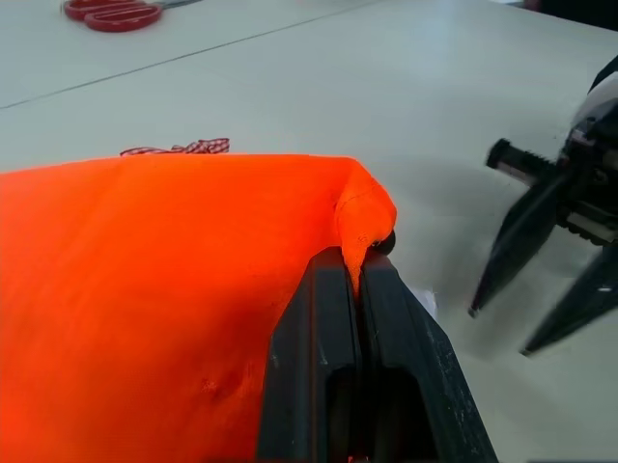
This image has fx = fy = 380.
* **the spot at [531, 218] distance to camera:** 14.1cm
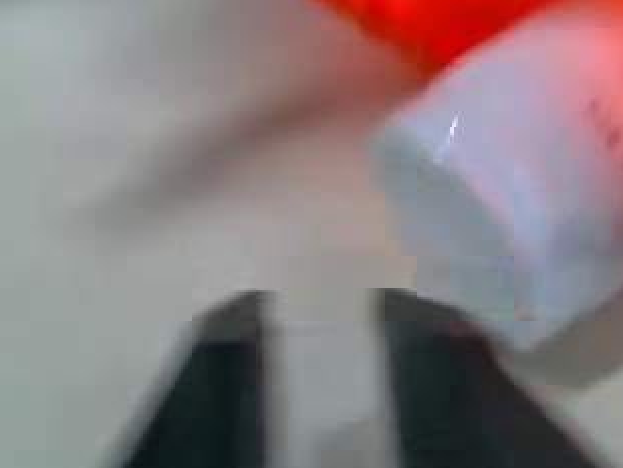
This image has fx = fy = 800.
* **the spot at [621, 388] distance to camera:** 12.3cm
